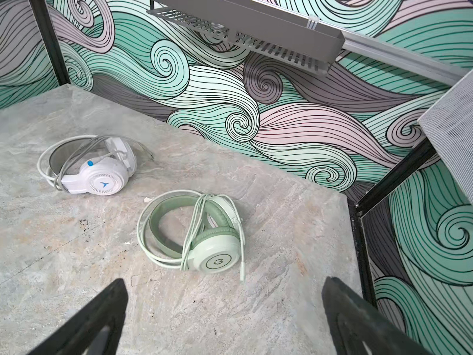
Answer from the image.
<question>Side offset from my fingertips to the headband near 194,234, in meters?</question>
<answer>Left by 0.057 m</answer>
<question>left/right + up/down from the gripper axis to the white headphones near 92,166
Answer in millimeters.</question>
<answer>Left by 280 mm, down by 90 mm</answer>
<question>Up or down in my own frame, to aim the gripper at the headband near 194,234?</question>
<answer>Down</answer>
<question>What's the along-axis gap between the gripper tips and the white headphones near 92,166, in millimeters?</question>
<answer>332 mm</answer>
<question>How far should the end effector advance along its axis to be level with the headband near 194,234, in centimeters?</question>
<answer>24.5 cm</answer>
